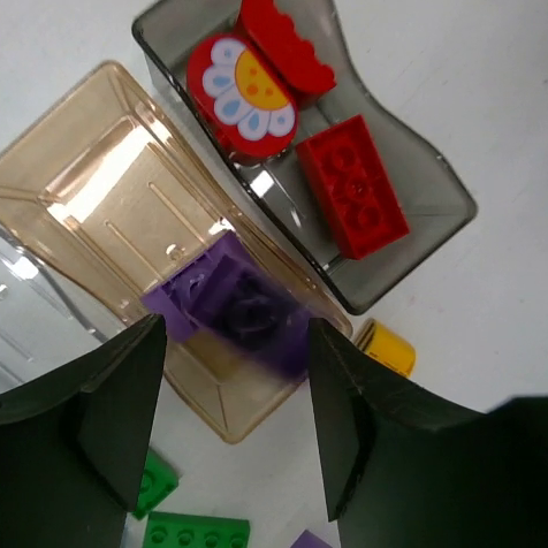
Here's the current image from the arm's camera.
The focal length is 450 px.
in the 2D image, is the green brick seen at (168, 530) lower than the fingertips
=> yes
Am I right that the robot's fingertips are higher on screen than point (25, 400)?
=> yes
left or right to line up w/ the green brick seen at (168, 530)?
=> left
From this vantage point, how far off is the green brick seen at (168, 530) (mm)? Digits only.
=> 270
